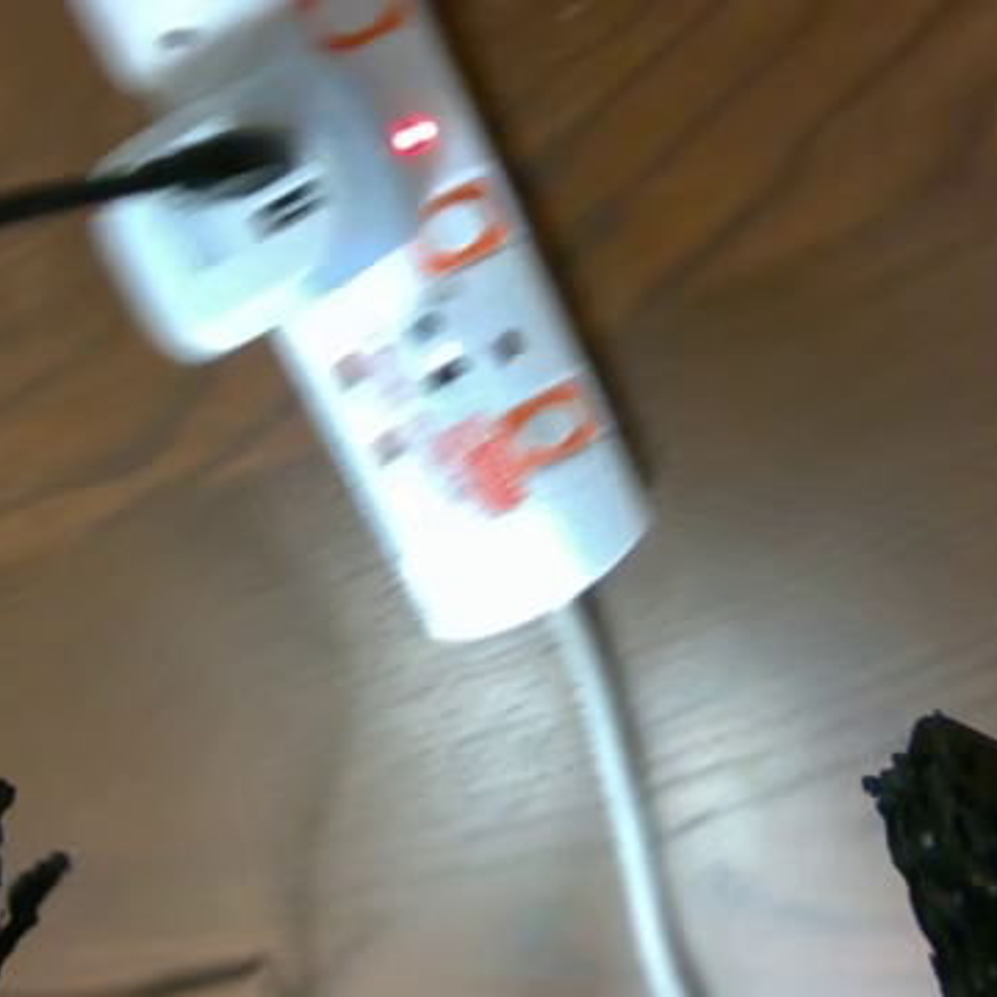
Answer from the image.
> pointing line of jaws within 2cm of the white adapter at (372,258)
[A] Yes
[B] No
[B]
> how far do the fingers have to go forward to get to the white adapter at (372,258)
[A] 20.1cm
[B] 12.5cm
[B]
